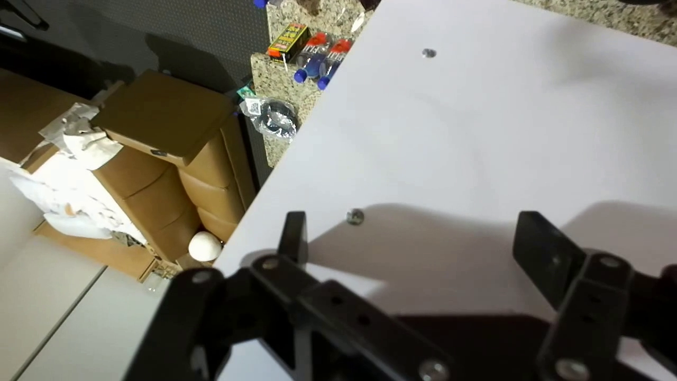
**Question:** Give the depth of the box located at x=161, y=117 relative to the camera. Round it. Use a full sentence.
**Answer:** The box located at x=161, y=117 sits 8 ft from the camera.

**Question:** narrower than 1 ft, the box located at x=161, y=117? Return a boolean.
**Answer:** False

